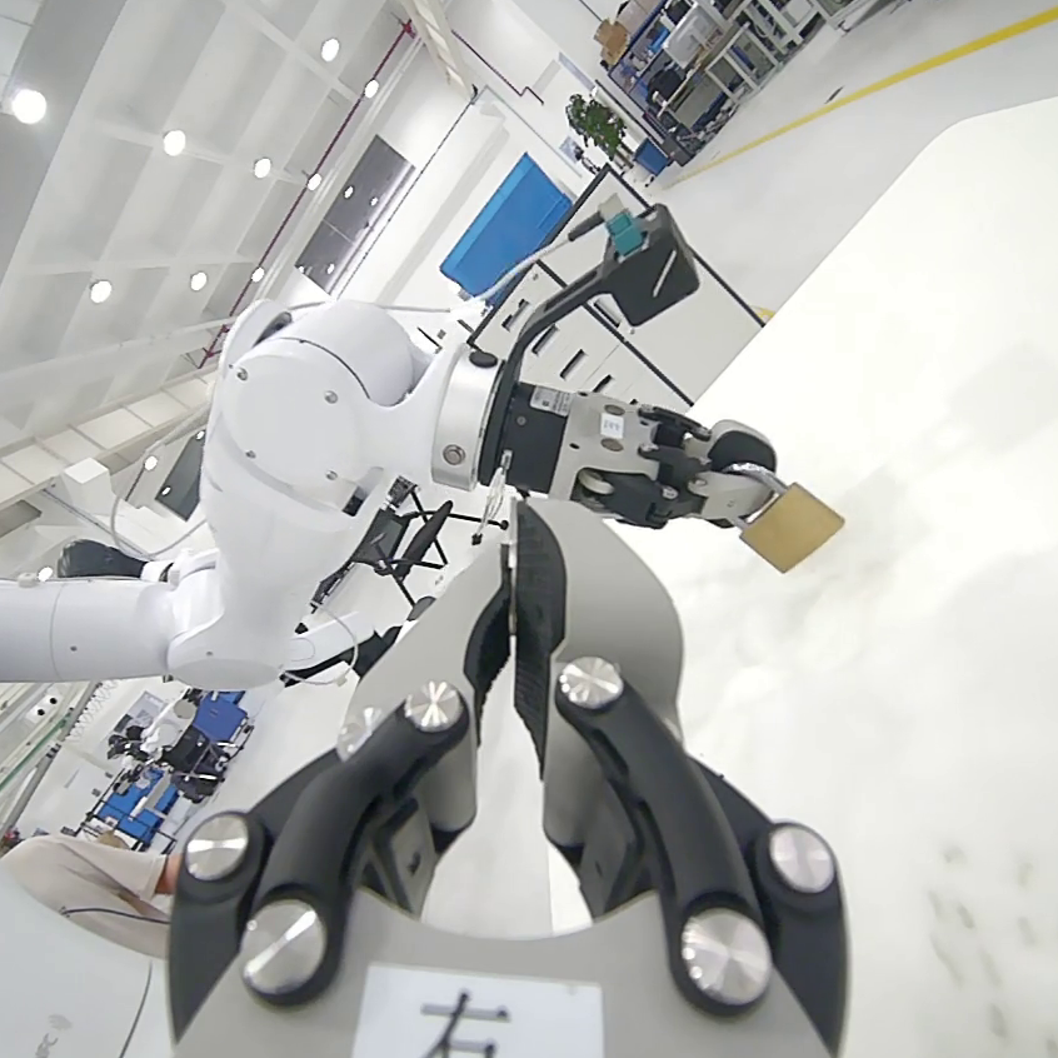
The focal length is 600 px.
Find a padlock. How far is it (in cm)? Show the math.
Location: (794, 524)
Endpoints: (749, 546), (798, 484)
Size in the image = √((798 − 749)² + (546 − 484)²) = 79 px
Real size ≈ 4.0 cm
Depth = focal length × real size ÷ size in the image = 600 × 4.0 ÷ 79 = 30.4 cm
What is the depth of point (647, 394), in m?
2.05
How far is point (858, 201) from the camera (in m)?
2.33
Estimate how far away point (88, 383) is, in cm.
529.1
